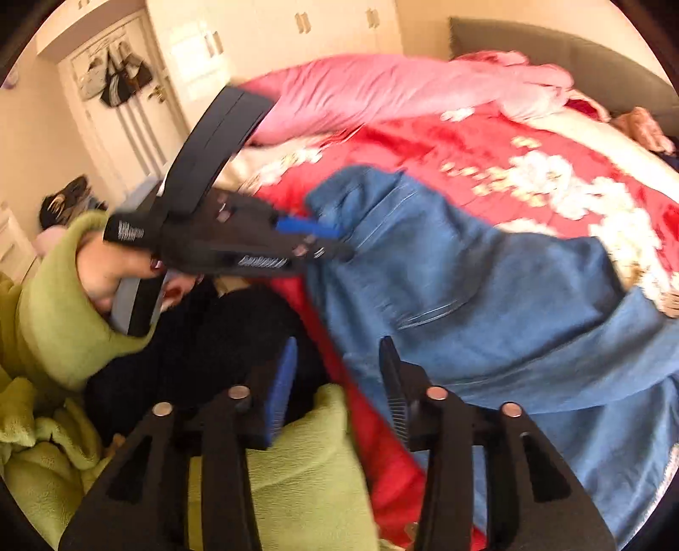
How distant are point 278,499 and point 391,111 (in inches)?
26.38

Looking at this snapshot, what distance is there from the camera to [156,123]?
1.72m

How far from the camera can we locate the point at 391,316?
180mm

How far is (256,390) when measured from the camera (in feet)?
0.26

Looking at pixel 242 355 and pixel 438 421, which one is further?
pixel 242 355

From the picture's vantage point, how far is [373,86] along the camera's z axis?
47.2 centimetres

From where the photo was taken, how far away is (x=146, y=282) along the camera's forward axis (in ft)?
0.48

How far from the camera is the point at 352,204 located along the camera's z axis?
0.23 m

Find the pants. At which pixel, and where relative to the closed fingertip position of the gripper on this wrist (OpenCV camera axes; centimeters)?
(487, 296), offset (9.8, -2.5, 2.2)

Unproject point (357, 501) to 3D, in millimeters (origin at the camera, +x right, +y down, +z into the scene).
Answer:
(14, 148, 126)

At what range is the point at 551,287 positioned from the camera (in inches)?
5.25

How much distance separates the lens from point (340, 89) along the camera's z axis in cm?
47.1

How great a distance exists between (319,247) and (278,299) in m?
0.08

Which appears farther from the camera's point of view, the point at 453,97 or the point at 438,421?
the point at 453,97

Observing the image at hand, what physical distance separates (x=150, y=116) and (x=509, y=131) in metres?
2.76

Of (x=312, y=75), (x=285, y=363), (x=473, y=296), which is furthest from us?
(x=312, y=75)

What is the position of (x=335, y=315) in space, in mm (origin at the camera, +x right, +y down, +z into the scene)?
(-1, 27, 188)
